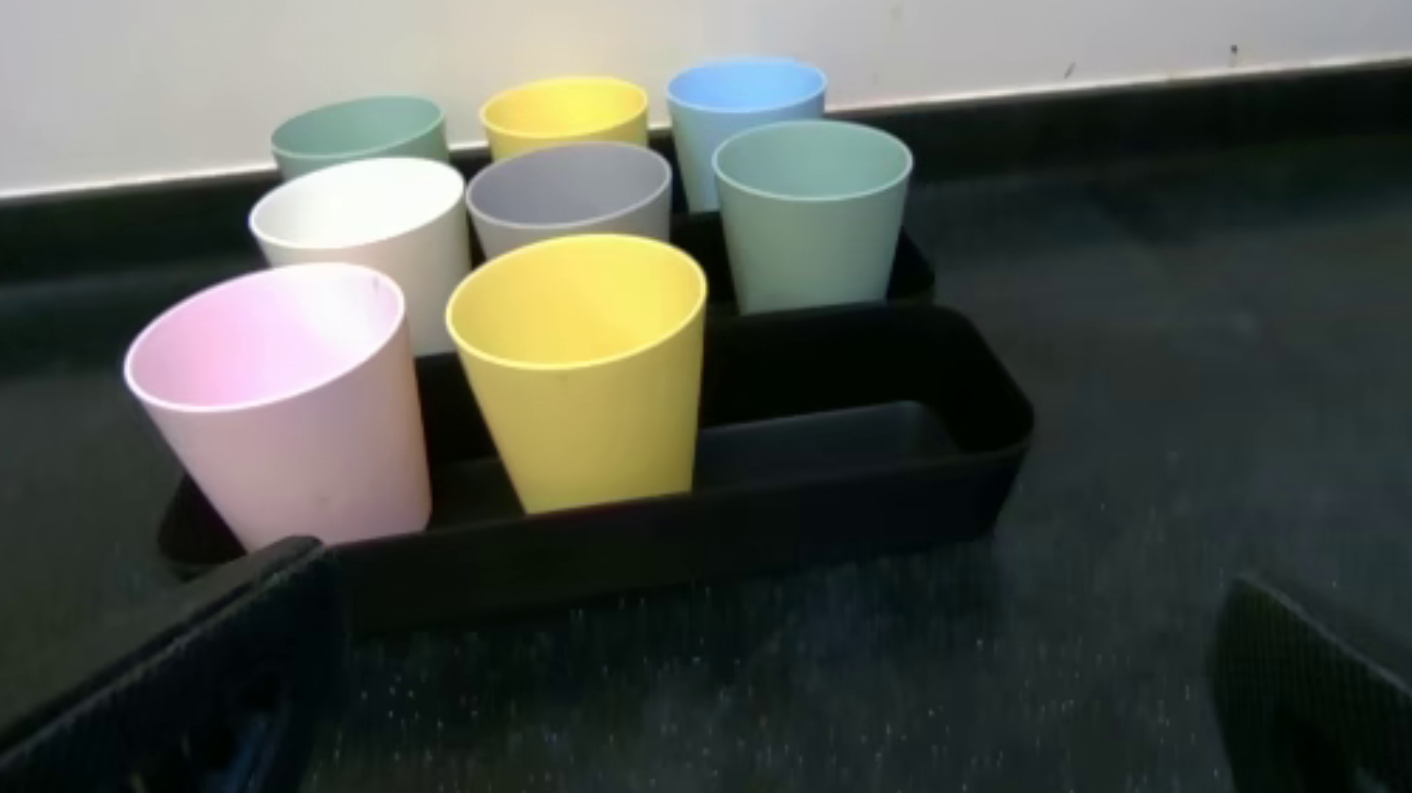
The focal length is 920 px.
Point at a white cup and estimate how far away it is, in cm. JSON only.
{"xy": [368, 213], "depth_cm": 35.3}
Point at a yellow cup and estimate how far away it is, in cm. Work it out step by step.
Location: (574, 314)
Opposite edges: (567, 239), (605, 502)
Size in the image = sqrt((605 - 567)^2 + (502 - 239)^2) = 266 px
True size ≈ 8.2 cm
Distance from the camera = focal length * true size / size in the image = 920 * 8.2 / 266 = 28.4 cm
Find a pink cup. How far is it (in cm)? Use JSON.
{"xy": [269, 368], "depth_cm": 28.3}
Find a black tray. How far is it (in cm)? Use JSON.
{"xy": [865, 410], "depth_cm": 34.6}
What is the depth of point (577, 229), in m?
0.306
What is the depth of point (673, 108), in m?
0.397
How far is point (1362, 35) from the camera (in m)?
0.518
